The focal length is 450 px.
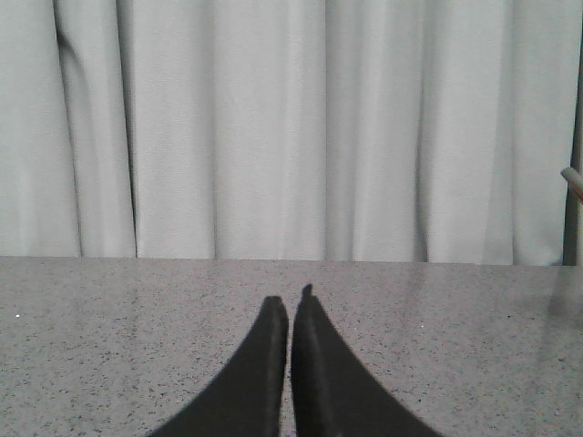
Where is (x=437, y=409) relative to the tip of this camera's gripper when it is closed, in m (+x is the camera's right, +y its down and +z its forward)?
(0.108, 0.121, 0.219)

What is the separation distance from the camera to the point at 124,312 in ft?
1.542

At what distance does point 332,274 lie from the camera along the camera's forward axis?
0.596 m

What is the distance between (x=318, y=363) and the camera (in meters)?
0.081

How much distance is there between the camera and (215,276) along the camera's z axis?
57.2 cm

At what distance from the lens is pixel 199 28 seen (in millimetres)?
585

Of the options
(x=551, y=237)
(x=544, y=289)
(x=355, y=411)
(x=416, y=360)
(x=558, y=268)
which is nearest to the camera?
(x=355, y=411)

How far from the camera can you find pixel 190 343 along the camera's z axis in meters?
0.413

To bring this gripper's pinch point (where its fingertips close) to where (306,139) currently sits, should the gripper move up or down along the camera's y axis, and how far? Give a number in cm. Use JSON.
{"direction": "up", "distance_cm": 11.5}

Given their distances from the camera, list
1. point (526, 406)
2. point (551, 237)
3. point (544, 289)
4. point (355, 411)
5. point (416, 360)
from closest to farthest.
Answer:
point (355, 411) → point (526, 406) → point (416, 360) → point (544, 289) → point (551, 237)

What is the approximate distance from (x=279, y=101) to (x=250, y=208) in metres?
0.157

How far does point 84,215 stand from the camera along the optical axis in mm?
625

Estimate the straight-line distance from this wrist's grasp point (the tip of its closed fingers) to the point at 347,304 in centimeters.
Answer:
40.5

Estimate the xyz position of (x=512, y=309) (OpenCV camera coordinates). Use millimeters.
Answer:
(249, 124, 512)

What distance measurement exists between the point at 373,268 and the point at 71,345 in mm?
383

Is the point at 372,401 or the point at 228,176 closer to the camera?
the point at 372,401

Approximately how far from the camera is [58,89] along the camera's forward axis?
590 mm

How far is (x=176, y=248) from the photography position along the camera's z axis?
630 mm

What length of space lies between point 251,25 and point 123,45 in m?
0.170

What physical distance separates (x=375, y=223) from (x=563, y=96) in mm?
332

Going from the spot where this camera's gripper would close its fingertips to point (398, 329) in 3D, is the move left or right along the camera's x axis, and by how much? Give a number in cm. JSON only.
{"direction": "right", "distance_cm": 10.8}

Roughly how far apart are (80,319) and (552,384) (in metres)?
0.435

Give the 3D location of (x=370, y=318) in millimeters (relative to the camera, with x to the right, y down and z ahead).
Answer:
(83, 125, 477)

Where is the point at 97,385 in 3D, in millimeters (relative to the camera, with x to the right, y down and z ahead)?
(-151, 143, 351)

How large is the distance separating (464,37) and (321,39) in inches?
7.50

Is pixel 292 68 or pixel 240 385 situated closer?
pixel 240 385

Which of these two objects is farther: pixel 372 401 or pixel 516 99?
pixel 516 99
